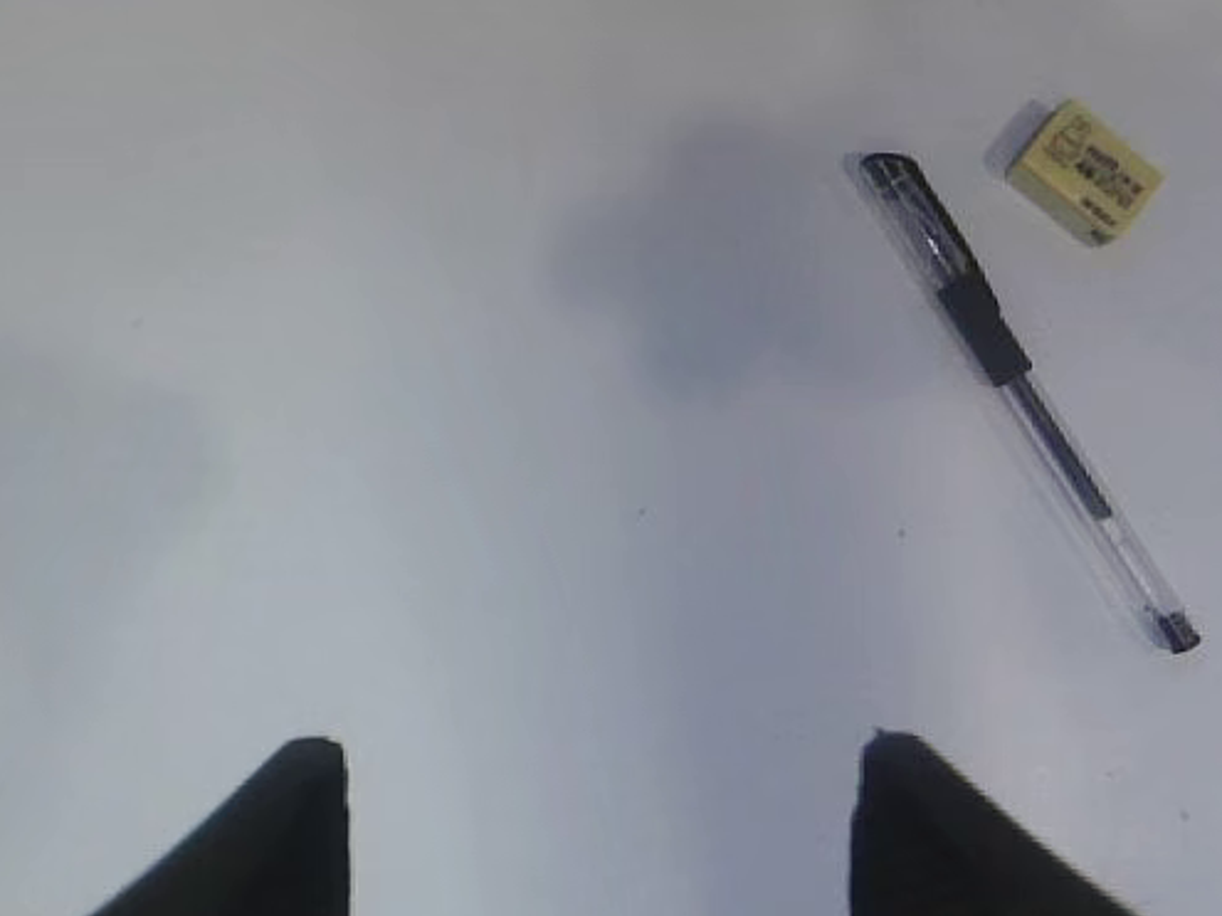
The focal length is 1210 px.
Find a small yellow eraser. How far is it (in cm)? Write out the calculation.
Pixel: (1080, 169)
Opposite edges: (1036, 136), (1134, 216)
Size in the image = √((1134 − 1036)² + (216 − 136)²) = 127 px
Physical size ≈ 3.2 cm
Distance = focal length × physical size ÷ size in the image = 1210 × 3.2 ÷ 127 = 30.5 cm
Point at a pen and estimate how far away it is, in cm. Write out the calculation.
Pixel: (919, 223)
Opposite edges: (875, 153), (1188, 650)
Size in the image = √((1188 − 875)² + (650 − 153)²) = 587 px
Physical size ≈ 15.0 cm
Distance = focal length × physical size ÷ size in the image = 1210 × 15.0 ÷ 587 = 30.9 cm
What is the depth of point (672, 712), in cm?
30.8
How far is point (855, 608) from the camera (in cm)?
31.3
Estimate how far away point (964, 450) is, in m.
0.32
